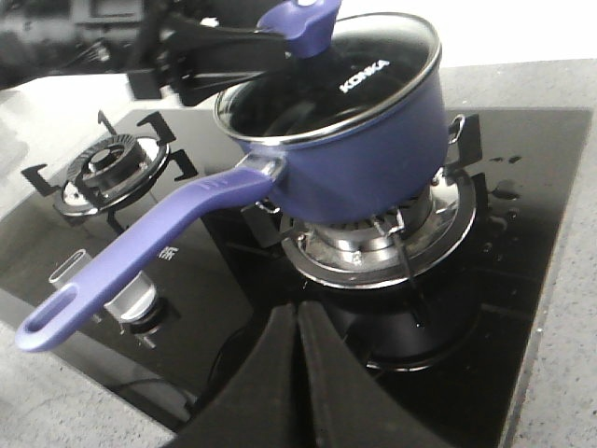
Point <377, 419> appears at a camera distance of 2.6 inches.
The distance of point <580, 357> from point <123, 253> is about 11.0 inches.
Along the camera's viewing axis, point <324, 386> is 3.0 inches out.
